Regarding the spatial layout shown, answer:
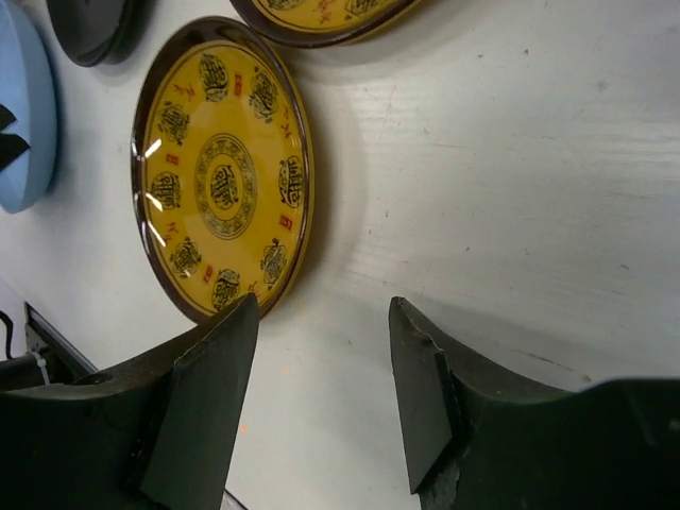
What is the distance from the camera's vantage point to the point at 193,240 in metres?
0.237

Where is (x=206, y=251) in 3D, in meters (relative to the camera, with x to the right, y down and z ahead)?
(-0.075, -0.006, 0.232)

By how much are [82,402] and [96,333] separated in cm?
38.5

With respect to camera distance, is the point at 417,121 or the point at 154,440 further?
the point at 417,121

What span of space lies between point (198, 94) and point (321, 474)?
204mm

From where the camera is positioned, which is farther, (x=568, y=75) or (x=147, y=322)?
(x=147, y=322)

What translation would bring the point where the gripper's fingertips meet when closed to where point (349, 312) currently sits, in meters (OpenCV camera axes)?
(0.010, 0.005, 0.028)

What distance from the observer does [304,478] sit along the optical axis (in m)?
0.211

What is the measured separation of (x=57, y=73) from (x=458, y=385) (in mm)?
432

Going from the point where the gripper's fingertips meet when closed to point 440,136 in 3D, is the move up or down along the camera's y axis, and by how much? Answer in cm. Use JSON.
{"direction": "up", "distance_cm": 5.9}

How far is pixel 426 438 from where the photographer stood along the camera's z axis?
8.9 cm

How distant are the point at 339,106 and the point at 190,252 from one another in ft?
0.411

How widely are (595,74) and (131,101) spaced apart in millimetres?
276

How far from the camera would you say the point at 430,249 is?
149 millimetres

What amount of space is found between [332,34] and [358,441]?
0.543 ft

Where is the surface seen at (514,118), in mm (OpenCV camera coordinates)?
(53, -43, 125)

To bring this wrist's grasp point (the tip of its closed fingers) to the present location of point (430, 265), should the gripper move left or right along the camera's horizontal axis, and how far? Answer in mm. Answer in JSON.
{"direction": "right", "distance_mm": 39}

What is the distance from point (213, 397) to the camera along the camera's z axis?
0.098 m

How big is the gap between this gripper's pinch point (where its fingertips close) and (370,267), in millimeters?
29

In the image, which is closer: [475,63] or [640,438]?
[640,438]

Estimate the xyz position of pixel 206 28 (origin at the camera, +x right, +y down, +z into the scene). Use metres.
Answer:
(-0.063, -0.109, 0.193)

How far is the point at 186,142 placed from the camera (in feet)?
0.761

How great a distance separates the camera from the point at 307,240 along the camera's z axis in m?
0.171

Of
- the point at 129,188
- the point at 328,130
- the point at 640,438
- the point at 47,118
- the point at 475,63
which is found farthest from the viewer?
the point at 47,118

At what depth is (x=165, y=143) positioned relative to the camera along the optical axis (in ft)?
0.791

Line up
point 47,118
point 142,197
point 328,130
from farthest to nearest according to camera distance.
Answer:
1. point 47,118
2. point 142,197
3. point 328,130

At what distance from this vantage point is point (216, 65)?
20.2cm
